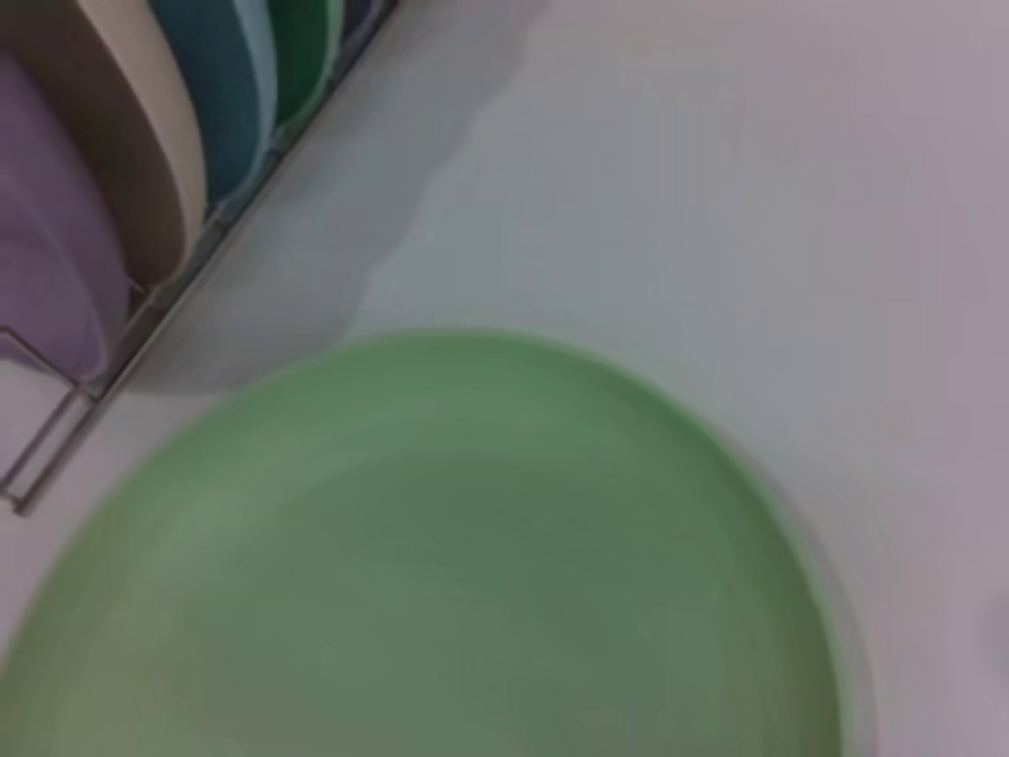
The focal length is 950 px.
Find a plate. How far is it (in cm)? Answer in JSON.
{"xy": [446, 544], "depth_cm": 28.9}
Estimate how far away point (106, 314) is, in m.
0.256
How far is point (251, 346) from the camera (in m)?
0.332
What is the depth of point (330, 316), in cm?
33.2
